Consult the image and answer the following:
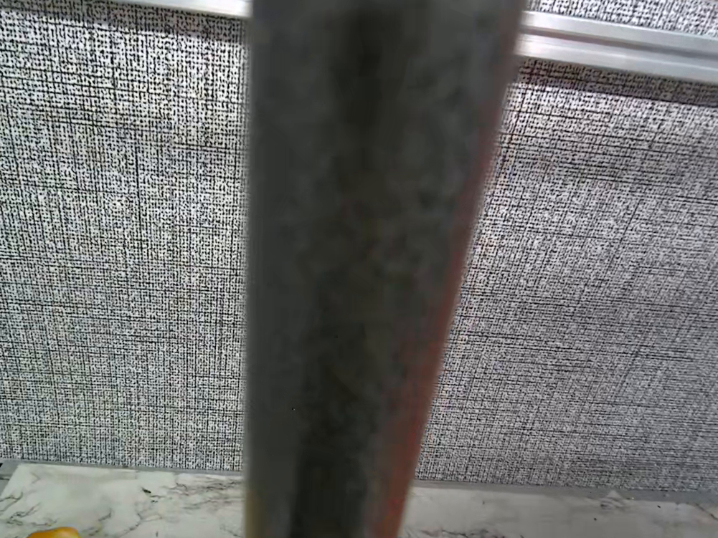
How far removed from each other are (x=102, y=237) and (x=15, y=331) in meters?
0.15

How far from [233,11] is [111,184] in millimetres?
178

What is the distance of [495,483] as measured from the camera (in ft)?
2.04

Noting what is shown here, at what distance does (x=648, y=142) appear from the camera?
0.53 metres

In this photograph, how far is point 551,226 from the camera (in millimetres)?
549

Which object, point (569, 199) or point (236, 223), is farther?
point (569, 199)

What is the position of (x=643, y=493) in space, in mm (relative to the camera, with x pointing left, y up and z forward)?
(-363, -278, 663)

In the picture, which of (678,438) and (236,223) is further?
(678,438)

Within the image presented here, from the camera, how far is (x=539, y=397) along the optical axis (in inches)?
24.18

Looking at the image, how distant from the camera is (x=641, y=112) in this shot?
20.52 inches

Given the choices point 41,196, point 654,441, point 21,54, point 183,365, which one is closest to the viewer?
point 21,54

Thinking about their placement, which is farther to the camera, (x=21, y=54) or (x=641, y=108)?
(x=641, y=108)

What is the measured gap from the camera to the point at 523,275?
56.0cm

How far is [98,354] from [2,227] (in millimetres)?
154

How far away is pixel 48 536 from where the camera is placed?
12.56 inches

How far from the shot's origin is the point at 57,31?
1.233ft

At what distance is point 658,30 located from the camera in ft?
1.49

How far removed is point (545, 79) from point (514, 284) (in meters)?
0.19

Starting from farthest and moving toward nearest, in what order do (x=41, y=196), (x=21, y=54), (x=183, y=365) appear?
(x=183, y=365) > (x=41, y=196) > (x=21, y=54)

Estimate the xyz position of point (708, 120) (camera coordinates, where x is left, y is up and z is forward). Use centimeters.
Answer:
(-32.0, 12.5, 53.1)

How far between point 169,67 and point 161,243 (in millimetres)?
151

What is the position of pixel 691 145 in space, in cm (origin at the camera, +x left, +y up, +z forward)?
(-31.2, 10.6, 53.9)

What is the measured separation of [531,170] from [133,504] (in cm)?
53.0
